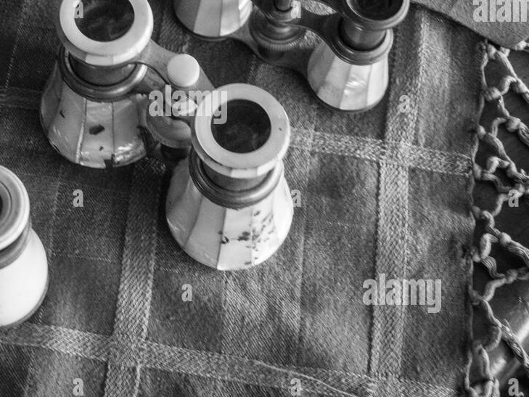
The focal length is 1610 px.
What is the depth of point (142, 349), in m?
0.535
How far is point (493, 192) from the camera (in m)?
0.563
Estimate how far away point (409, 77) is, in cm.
57.9
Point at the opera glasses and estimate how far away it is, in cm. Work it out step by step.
Location: (168, 127)
Edge pixels: (61, 6), (281, 243)
Size in pixels = √((281 - 61)² + (243 - 6)²) = 323 px
Actual size ≈ 10.5 cm
Distance from the camera = focal length × actual size / size in pixels = 1610 × 10.5 / 323 = 52.3 cm
